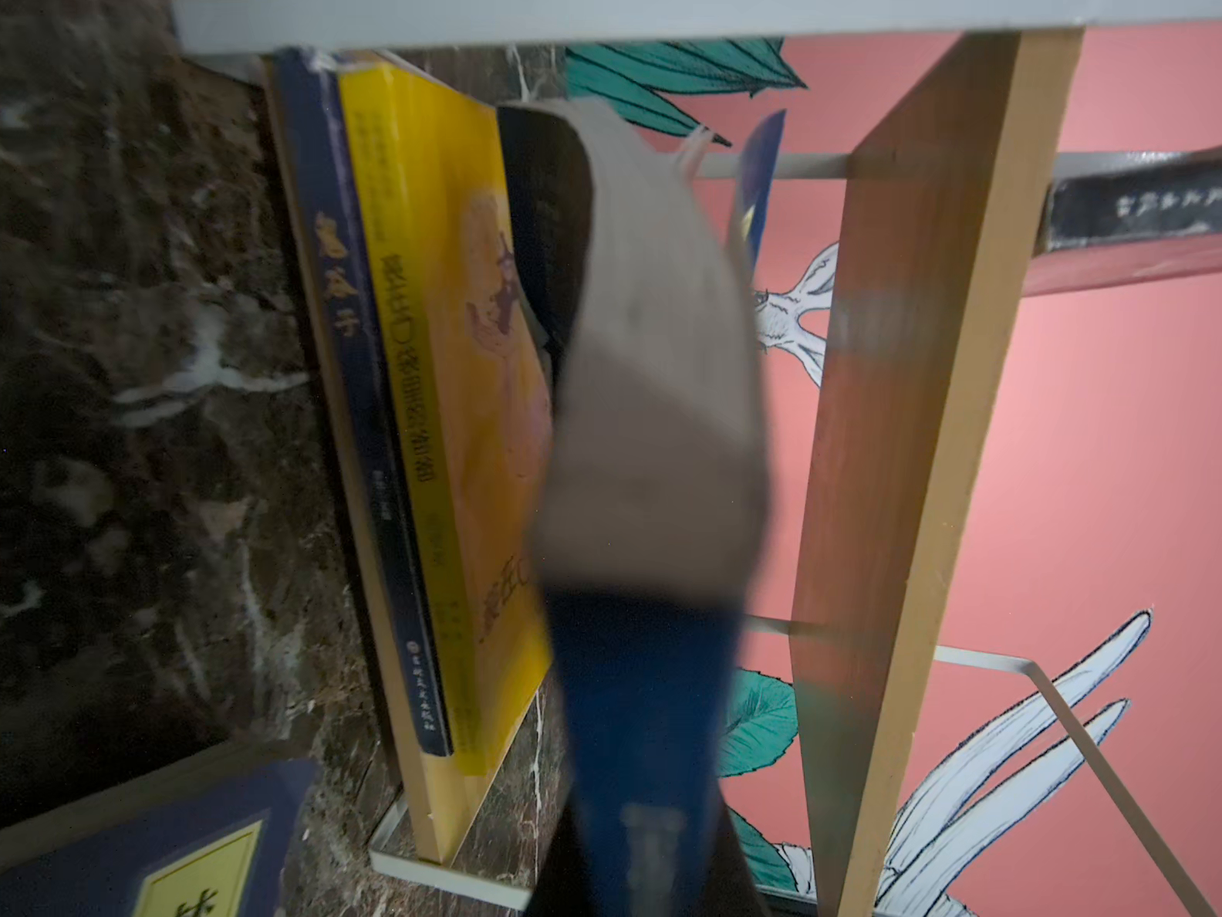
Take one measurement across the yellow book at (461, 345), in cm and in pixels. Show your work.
Physical size ≈ 21.0 cm
Edges: (415, 75), (524, 713)
Size in the image = sqrt((524 - 415)^2 + (713 - 75)^2) = 647 px
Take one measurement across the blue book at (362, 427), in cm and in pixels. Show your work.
Physical size ≈ 19.6 cm
Edges: (299, 49), (414, 729)
Size in the image = sqrt((414 - 299)^2 + (729 - 49)^2) = 690 px
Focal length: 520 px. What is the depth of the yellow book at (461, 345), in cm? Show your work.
Distance = focal length * physical size / size in the image = 520 * 21.0 / 647 = 16.9 cm
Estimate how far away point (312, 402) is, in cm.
18.4
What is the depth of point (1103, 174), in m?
0.105
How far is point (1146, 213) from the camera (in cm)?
10.4
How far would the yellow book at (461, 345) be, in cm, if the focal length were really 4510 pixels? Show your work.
Distance = focal length * physical size / size in the image = 4510 * 21.0 / 647 = 146.4 cm
